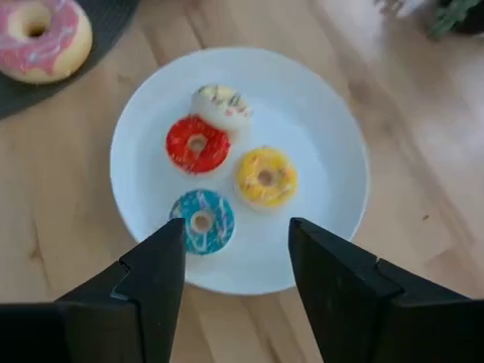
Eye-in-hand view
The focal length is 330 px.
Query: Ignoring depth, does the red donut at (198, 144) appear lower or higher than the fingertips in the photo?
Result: The red donut at (198, 144) is higher in the photo.
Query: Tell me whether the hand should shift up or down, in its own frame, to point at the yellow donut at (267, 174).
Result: Shift down.
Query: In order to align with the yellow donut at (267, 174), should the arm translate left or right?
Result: I'm going with right.
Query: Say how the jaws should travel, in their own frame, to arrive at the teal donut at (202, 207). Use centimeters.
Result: You'd move 1.9 cm left, 4.5 cm down and 11.9 cm forward.
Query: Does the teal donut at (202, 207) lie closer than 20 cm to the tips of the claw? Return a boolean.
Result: True
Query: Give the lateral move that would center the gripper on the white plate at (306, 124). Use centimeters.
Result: 6.8 cm right, more or less.
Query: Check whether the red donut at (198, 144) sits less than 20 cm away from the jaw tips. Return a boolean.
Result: True
